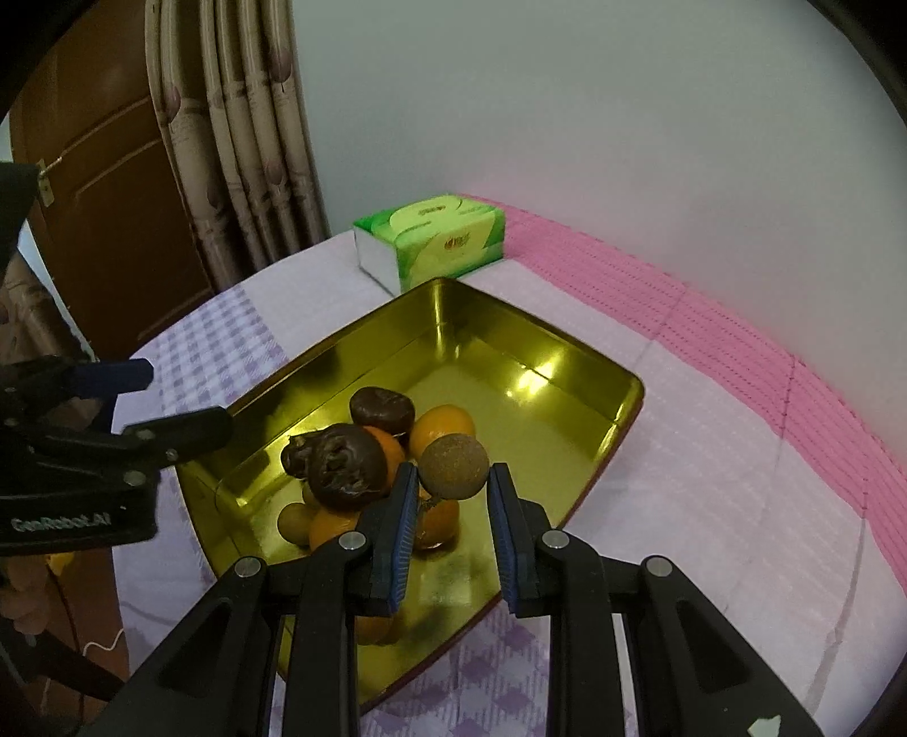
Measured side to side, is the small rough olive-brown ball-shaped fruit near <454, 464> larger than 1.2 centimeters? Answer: yes
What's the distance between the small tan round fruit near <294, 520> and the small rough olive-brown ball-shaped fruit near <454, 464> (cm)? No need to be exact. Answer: 12
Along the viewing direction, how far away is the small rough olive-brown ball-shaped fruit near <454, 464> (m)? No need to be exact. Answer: 0.11
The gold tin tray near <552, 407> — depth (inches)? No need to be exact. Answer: 9
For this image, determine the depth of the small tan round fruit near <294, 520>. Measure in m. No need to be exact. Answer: 0.17
